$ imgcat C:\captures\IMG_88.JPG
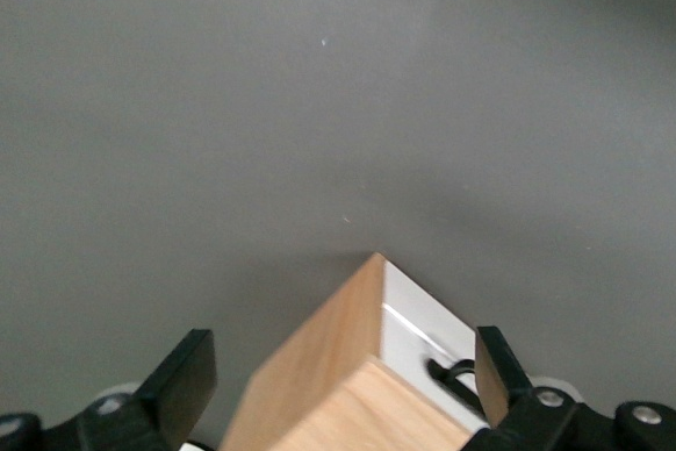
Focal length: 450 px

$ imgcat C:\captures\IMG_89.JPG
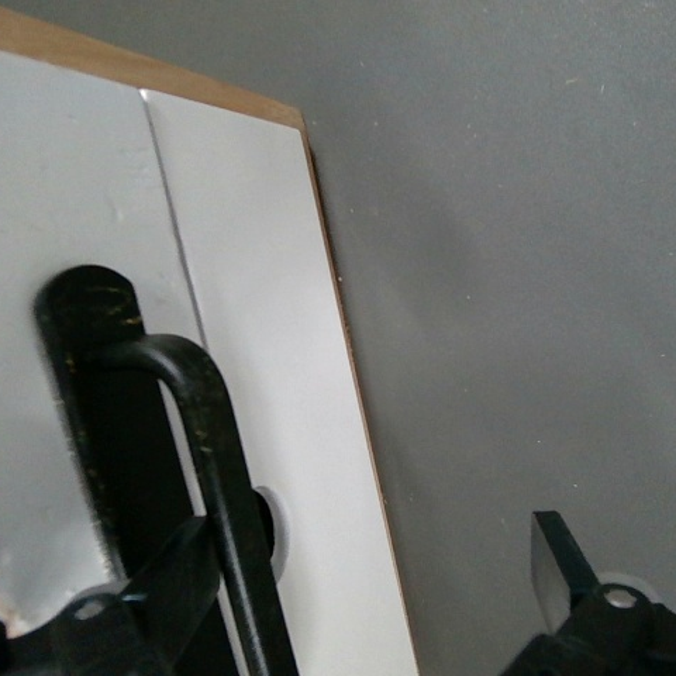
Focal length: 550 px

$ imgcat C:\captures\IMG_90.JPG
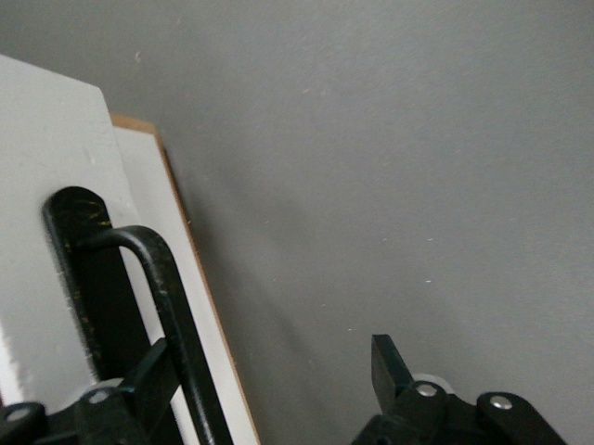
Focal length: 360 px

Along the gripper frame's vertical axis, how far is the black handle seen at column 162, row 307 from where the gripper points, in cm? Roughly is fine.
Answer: 4 cm up
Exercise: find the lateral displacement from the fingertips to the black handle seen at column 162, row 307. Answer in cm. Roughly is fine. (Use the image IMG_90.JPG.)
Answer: 4 cm to the left
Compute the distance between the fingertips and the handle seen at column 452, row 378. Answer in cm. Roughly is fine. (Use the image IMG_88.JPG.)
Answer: around 28 cm
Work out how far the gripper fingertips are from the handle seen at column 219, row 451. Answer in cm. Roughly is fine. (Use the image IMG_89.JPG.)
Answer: around 6 cm
